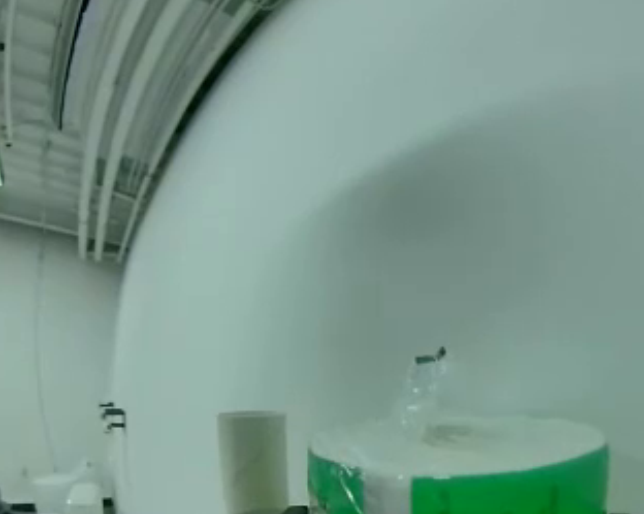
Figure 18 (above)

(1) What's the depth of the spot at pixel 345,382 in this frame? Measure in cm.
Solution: 19 cm
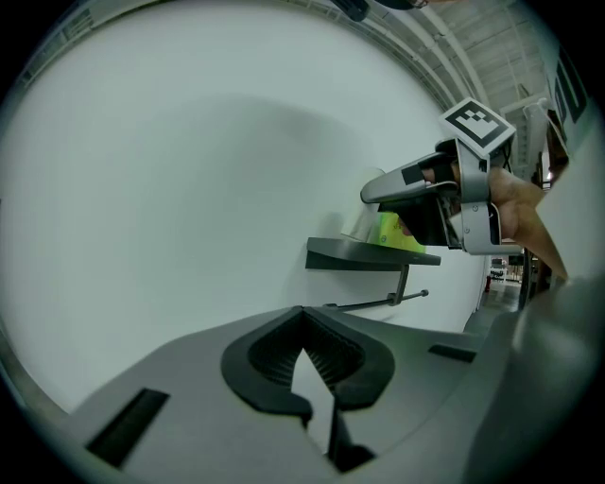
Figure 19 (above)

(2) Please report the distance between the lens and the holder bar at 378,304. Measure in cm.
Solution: 19 cm
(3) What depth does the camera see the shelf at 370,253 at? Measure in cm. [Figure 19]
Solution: 14 cm
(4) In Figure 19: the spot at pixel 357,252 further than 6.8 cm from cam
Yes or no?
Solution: Yes
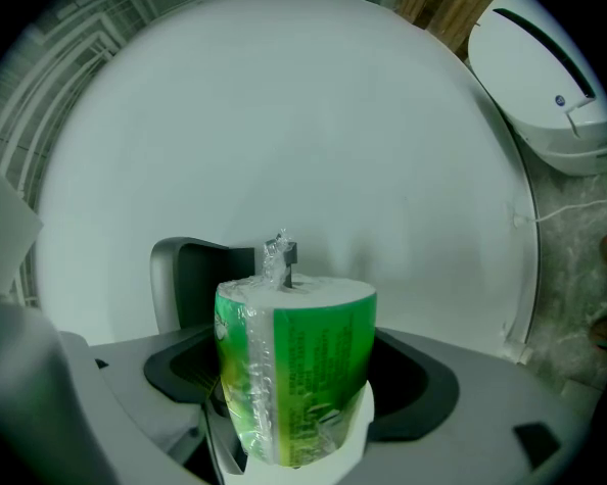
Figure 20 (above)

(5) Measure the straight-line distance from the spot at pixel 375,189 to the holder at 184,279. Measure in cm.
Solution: 22 cm
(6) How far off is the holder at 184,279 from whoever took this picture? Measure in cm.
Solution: 8 cm
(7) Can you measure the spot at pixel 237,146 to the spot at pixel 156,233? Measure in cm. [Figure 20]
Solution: 16 cm
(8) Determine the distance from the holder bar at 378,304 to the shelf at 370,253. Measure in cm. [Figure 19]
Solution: 11 cm
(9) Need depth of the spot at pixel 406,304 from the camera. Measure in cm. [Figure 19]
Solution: 34 cm
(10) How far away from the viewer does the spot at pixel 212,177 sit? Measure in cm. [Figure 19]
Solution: 17 cm
